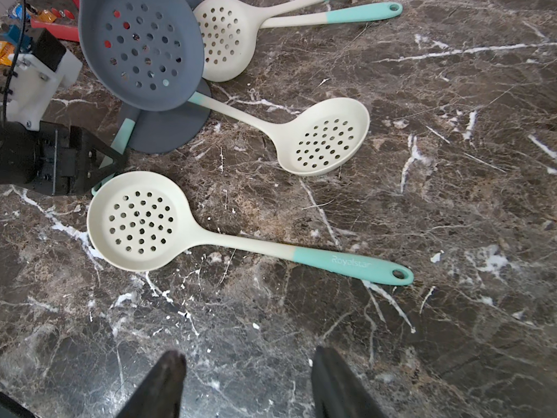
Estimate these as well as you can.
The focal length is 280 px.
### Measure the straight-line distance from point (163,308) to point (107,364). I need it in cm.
Looks like 7.1 cm.

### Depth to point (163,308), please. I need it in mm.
I'd say 282 mm.

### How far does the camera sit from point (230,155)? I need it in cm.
34.5 cm, roughly.

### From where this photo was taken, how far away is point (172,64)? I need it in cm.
I'd estimate 25.1 cm.

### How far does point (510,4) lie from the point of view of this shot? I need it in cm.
Approximately 39.7 cm.

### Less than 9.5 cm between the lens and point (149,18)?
No

